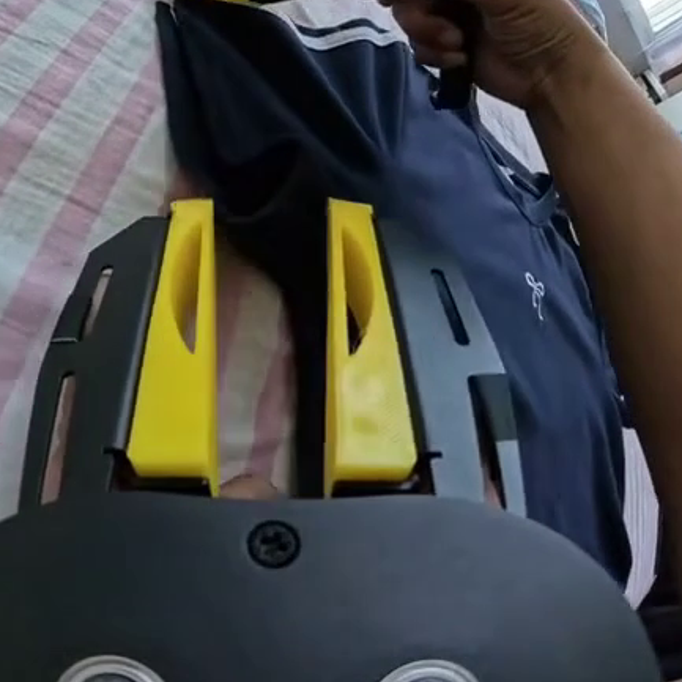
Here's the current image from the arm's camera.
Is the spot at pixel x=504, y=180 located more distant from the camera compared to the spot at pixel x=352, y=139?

Yes

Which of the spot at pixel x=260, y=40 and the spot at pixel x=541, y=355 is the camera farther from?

spot at pixel x=541, y=355

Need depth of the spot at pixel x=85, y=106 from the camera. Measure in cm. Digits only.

18.7

